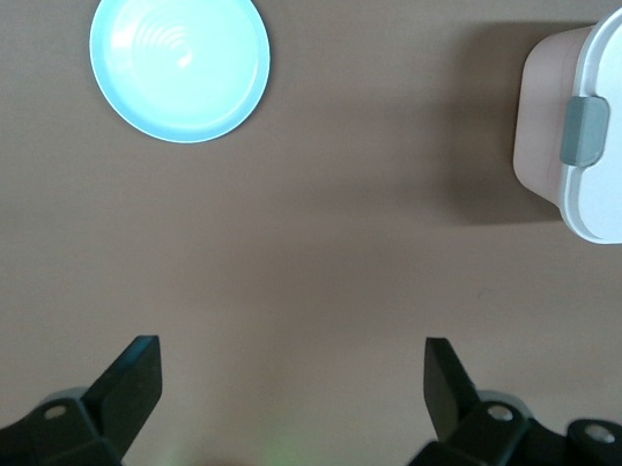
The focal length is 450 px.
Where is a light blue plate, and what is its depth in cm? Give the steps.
Pixel: (182, 52)
Edges: (90, 51), (268, 51)
Span in the image = 268 - 90 = 178 px
Real span ≈ 18.5 cm
Depth = focal length · real span / span in the image = 450 · 18.5 / 178 = 46.8 cm
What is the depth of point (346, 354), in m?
0.627
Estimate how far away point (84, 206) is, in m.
0.518
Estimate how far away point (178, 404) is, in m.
0.609
